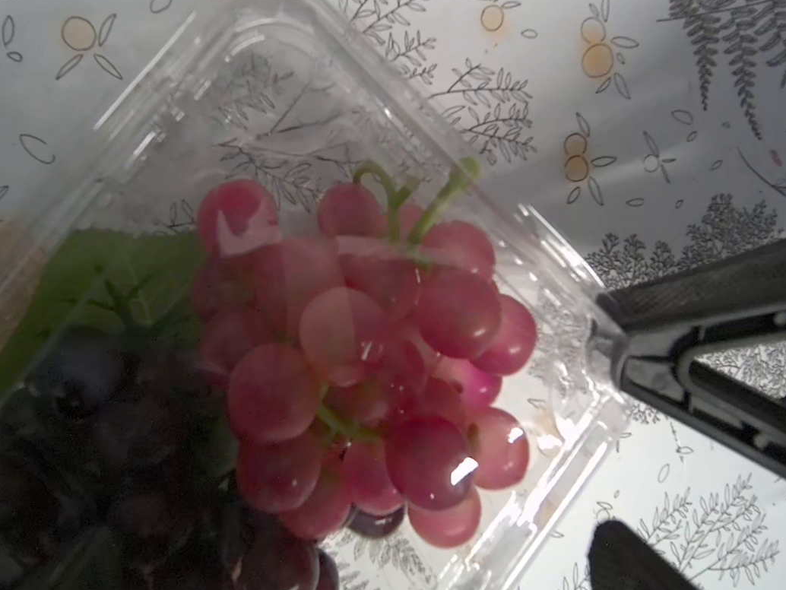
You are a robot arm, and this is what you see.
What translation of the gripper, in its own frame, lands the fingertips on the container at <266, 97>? 0.026 m to the left; 0.056 m up; 0.104 m forward.
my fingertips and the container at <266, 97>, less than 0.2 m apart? Yes.
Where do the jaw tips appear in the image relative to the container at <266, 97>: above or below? Below.
